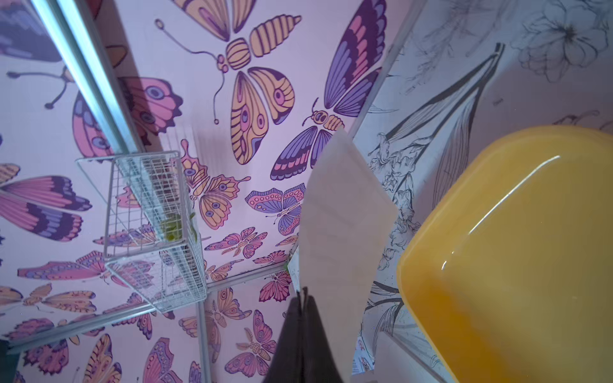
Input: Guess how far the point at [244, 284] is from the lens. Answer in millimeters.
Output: Roughly 1000 mm
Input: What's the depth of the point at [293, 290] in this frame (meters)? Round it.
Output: Roughly 1.04 m
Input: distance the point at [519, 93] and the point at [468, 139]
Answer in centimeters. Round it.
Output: Roughly 6 cm
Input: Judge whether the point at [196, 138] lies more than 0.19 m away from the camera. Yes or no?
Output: Yes
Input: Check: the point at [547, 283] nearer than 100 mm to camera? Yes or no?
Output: No
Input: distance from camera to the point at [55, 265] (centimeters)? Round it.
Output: Roughly 51 cm
